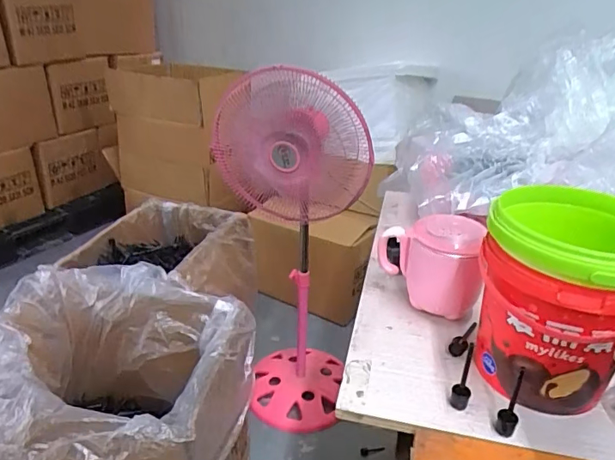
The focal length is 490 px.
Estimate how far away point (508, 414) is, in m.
0.367
